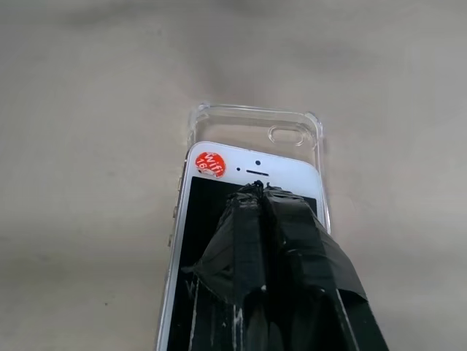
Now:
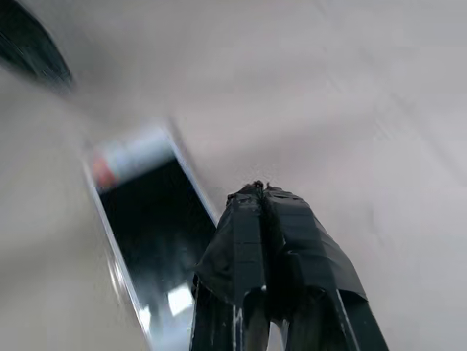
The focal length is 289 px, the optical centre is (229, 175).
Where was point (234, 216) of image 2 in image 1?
on the gripper
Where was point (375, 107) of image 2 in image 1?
out of view
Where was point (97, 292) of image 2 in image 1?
[120, 341]
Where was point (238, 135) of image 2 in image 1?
[399, 172]
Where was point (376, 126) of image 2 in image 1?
out of view
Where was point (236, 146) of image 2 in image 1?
[393, 188]
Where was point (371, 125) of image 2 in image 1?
out of view
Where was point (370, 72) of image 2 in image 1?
out of view
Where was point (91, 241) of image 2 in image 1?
[139, 251]
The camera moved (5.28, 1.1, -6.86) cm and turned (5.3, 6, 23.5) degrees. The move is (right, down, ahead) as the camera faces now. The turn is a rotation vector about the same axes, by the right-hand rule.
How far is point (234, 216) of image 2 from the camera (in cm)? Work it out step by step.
In image 1: it moves with the camera, so can't triangulate
Depth by eye ≈ 7.2 cm
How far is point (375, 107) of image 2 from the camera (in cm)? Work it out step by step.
In image 1: out of view, so can't triangulate
Depth by eye ≈ 22.5 cm
